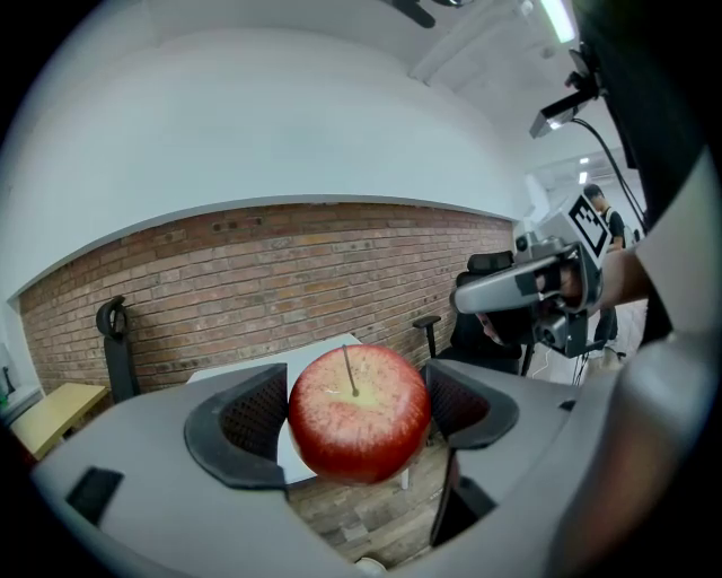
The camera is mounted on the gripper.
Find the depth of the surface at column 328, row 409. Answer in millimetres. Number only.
73
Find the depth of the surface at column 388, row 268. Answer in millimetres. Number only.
950
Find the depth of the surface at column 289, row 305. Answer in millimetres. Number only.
723
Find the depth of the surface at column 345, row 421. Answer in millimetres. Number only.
68
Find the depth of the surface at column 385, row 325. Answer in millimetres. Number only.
960
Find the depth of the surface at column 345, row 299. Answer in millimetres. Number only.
843
